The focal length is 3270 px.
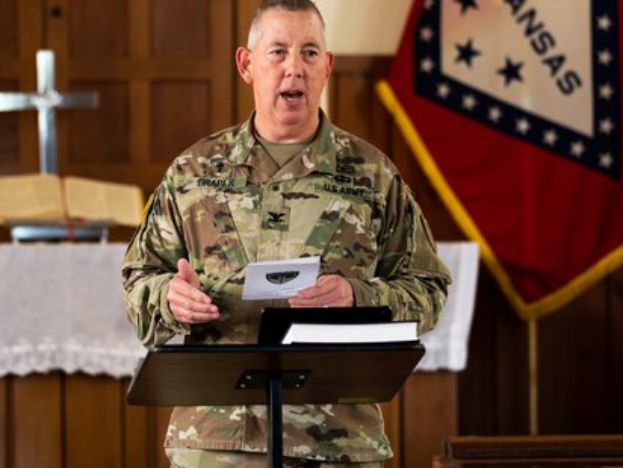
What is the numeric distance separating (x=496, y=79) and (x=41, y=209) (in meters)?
2.06

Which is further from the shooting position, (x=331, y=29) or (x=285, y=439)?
(x=331, y=29)

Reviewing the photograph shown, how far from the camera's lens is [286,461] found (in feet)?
21.7

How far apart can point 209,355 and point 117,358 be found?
5.11 metres

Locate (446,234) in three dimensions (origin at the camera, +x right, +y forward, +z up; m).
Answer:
(0.55, 13.29, 0.00)

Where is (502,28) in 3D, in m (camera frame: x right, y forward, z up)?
(0.76, 13.00, 0.82)

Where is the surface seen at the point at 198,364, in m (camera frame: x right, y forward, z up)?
(-0.19, 5.56, -0.22)

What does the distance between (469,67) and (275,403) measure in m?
7.21

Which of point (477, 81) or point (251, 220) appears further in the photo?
point (477, 81)

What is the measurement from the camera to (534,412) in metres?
13.1

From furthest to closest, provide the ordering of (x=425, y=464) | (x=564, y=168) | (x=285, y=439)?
(x=564, y=168) > (x=425, y=464) > (x=285, y=439)

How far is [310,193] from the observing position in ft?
22.3

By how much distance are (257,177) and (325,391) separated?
100 cm

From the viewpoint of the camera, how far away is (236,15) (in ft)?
44.4

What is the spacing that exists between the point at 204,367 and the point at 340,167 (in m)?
1.35

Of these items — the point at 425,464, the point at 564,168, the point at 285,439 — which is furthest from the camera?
the point at 564,168

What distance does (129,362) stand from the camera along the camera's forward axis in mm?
10585

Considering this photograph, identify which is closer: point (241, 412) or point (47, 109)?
point (241, 412)

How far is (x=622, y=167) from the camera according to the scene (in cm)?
1291

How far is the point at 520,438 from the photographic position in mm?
7122

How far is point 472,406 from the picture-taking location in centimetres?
1320

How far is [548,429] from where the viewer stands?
43.5 ft

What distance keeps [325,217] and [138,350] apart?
385 cm
